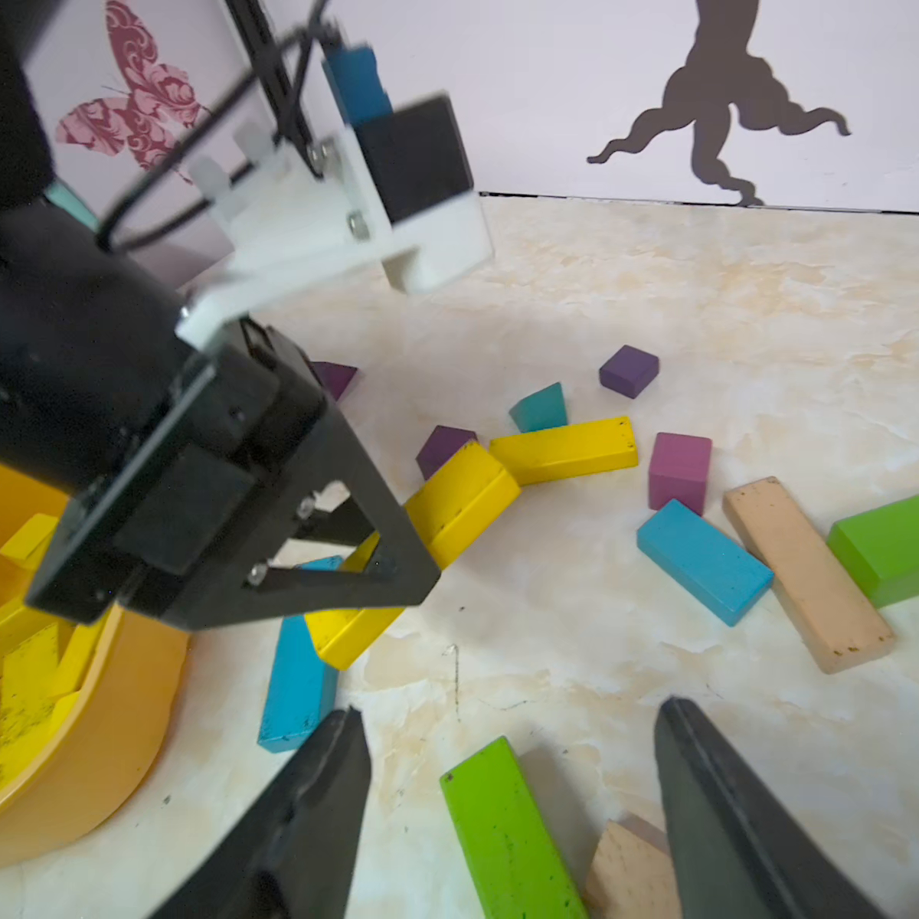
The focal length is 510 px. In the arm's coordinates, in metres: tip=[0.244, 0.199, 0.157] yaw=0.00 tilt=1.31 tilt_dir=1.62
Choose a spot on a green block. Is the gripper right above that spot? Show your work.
Green block: pixel (503, 835)
Spot straight below the gripper: (588, 888)
Gap right in the image ≈ -0.027 m
Gap up in the image ≈ 0.012 m
Image right, in the arm's axes = (cos(yaw), sin(yaw)) = (cos(0.00), sin(0.00)) = (1.000, 0.000)
Image up, in the arm's axes = (-sin(yaw), cos(yaw)) = (0.000, 1.000)
Move = gap right × image right + gap up × image up = -0.027 × (1.000, 0.000) + 0.012 × (0.000, 1.000) = (-0.027, 0.012) m
Goal = tip + move = (0.244, 0.199) + (-0.027, 0.012) = (0.217, 0.211) m
Length of the move = √((-0.027)² + 0.012²) = 0.030 m
Lined up (within 0.02 m)? 0.030 ≥ 0.02, so no
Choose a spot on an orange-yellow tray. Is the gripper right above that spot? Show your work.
Orange-yellow tray: pixel (57, 789)
Spot straight below the gripper: (588, 888)
Gap right in the image ≈ -0.204 m
Gap up in the image ≈ 0.028 m
Image right, in the arm's axes = (cos(yaw), sin(yaw)) = (cos(0.00), sin(0.00)) = (1.000, 0.000)
Image up, in the arm's axes = (-sin(yaw), cos(yaw)) = (0.000, 1.000)
Move = gap right × image right + gap up × image up = -0.204 × (1.000, 0.000) + 0.028 × (0.000, 1.000) = (-0.204, 0.028) m
Goal = tip + move = (0.244, 0.199) + (-0.204, 0.028) = (0.040, 0.227) m
Length of the move = √((-0.204)² + 0.028²) = 0.206 m
Lined up (within 0.02 m)? 0.206 ≥ 0.02, so no
